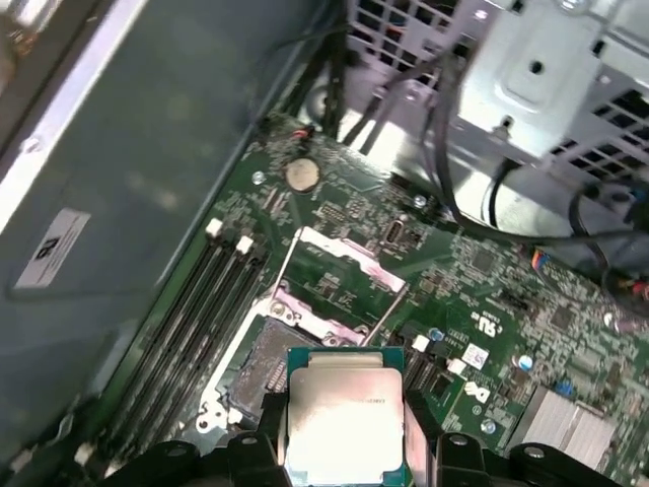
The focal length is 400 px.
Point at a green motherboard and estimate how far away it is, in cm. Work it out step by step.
Location: (503, 352)
Opposite edges: (165, 286), (614, 309)
Span in the image = √((614 - 165)² + (309 - 286)²) = 450 px
Physical span ≈ 27.5 cm
Depth = focal length × physical span / span in the image = 400 × 27.5 / 450 = 24.4 cm
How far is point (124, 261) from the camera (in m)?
0.19
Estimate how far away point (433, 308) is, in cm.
24.4
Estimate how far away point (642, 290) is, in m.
0.24
